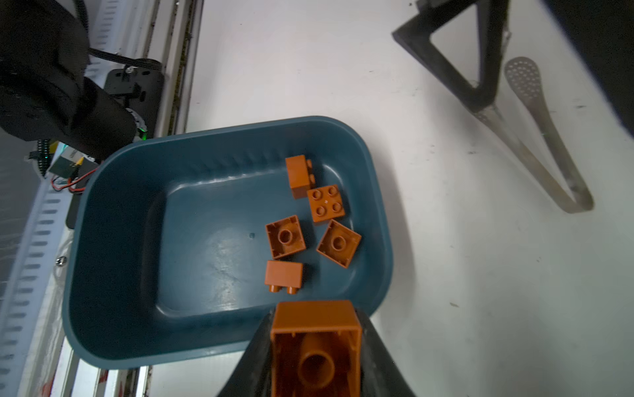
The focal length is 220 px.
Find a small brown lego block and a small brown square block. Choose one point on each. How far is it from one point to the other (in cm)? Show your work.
Small brown lego block: pixel (340, 242), depth ~ 21.6 cm
Small brown square block: pixel (324, 197), depth ~ 22.2 cm
Difference across the image ~ 4.2 cm
Depth difference = 22.2 - 21.6 = 0.6 cm
Distance = sqrt(difference across the image**2 + depth difference**2) = sqrt(4.2**2 + 0.6**2) = 4.2 cm
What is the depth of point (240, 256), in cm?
22.7
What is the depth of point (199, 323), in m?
0.206
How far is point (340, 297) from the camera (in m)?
0.211
